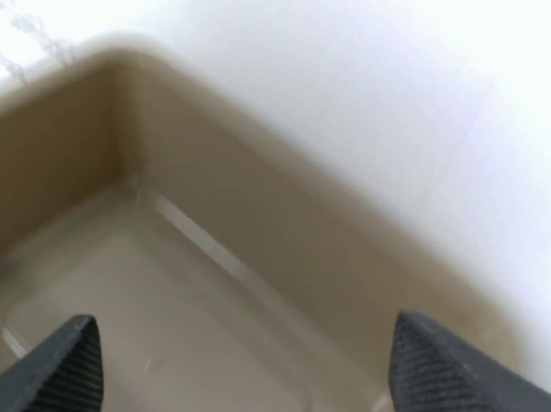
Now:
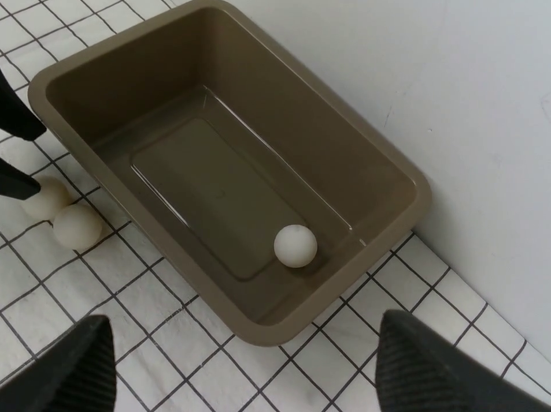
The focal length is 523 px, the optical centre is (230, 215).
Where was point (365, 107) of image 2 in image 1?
[376, 192]
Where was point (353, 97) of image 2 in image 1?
[355, 179]
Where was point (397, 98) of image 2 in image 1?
[431, 175]
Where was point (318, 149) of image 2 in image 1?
[310, 266]
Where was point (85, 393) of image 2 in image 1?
on the gripper
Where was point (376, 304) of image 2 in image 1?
out of view
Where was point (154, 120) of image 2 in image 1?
[51, 242]
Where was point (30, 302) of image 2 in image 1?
out of view
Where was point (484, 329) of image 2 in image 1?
out of view
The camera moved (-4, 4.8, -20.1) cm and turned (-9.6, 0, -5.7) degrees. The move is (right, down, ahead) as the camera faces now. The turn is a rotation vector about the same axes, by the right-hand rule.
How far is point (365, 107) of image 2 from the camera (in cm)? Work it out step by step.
Same point in image 1: (376, 192)
Lens distortion: small
Without the rotation = (376, 192) rotated by (9.6, 0, 5.7) degrees = (385, 118)
Shift in x = 385 − 365 = 20 px
Pixels from centre = 385 − 230 = 155 px
Depth = (focal length × move right − pixels from centre × move ahead) ÷ shift = (523 × (-4) − 155 × (-20.1)) ÷ 20 = (-2092 − (-3115.5)) ÷ 20 = 1023.5 ÷ 20 = 51.2 cm
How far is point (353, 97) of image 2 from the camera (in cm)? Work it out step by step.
Same point in image 1: (355, 179)
Lens distortion: small
Without the rotation = (355, 179) rotated by (9.6, 0, 5.7) degrees = (365, 102)
Shift in x = 365 − 353 = 12 px
Pixels from centre = 365 − 230 = 135 px
Depth = (focal length × move right − pixels from centre × move ahead) ÷ shift = (523 × (-4) − 135 × (-20.1)) ÷ 12 = (-2092 − (-2713.5)) ÷ 12 = 621.5 ÷ 12 = 51.8 cm
